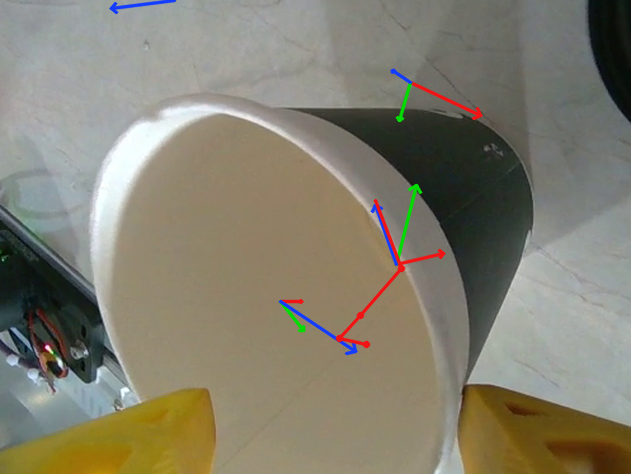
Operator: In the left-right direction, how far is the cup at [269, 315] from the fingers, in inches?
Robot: left 0.7 inches
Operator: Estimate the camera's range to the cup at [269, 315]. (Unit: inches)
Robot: ~5.4 inches
